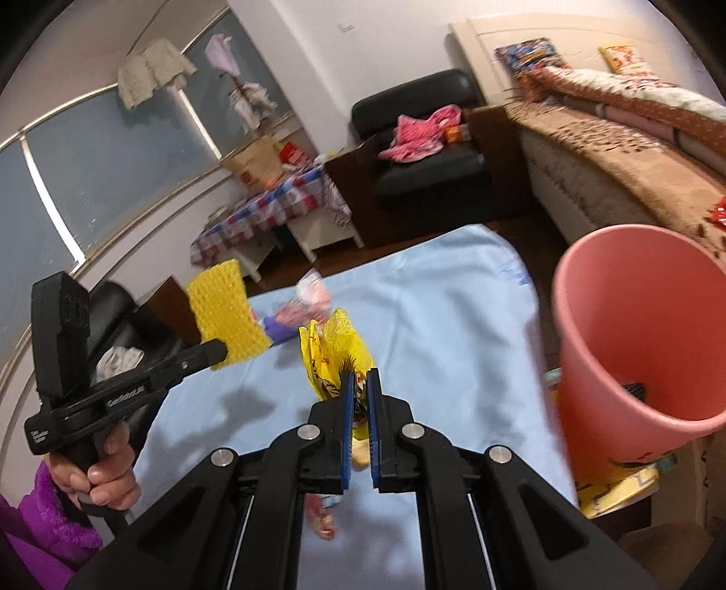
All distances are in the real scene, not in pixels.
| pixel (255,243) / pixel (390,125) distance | 1.27 m. |
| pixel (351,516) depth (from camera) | 0.16 m. |
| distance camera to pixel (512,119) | 0.84 m. |
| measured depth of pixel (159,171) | 1.56 m. |
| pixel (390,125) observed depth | 1.40 m. |
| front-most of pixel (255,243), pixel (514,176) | Pixel (514,176). |
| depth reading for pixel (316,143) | 1.72 m. |
